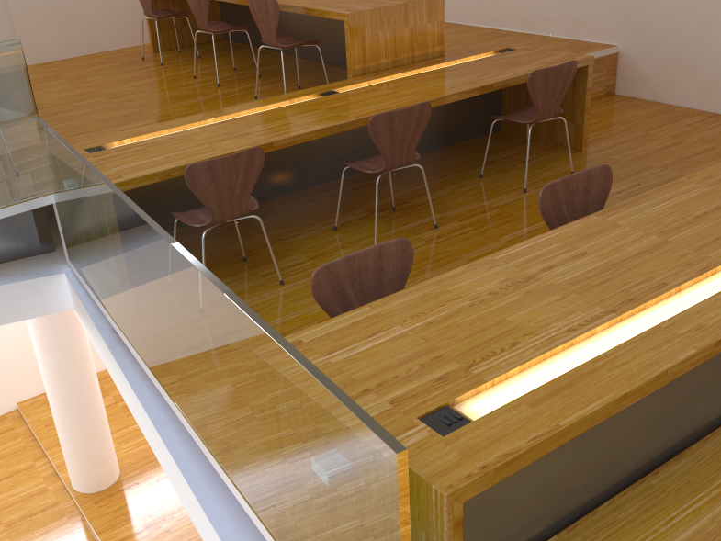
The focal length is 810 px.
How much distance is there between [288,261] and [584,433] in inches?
95.1

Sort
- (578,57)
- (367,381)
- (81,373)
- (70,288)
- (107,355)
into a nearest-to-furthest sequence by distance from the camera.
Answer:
1. (367,381)
2. (107,355)
3. (70,288)
4. (578,57)
5. (81,373)

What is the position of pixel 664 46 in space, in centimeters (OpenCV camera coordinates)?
(223, -165, 613)

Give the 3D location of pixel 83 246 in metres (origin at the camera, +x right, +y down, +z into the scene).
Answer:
(-1.31, -0.11, 3.80)

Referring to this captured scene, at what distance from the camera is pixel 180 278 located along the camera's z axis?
248cm

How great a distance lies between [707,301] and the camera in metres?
2.31

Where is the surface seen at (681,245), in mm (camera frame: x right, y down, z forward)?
(1015, -78, 2636)

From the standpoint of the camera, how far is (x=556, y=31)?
22.6 ft

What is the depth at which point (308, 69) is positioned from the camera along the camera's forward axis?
21.0 feet

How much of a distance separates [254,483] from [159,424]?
3.30ft

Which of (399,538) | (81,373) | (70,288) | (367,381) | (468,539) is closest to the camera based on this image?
(399,538)

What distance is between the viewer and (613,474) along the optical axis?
6.77 feet

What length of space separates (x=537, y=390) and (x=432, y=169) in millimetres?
3409

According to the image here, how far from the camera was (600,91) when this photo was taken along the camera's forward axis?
21.3 ft

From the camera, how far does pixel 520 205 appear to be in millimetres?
4615

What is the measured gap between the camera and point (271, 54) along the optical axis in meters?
7.02

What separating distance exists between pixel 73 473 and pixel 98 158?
4021mm

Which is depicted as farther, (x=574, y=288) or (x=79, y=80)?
(x=79, y=80)

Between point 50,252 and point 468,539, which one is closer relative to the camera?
point 468,539

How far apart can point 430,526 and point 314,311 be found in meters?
1.95

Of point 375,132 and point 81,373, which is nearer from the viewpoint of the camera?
point 375,132

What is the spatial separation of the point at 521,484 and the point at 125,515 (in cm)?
564

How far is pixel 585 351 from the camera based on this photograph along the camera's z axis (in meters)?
2.15
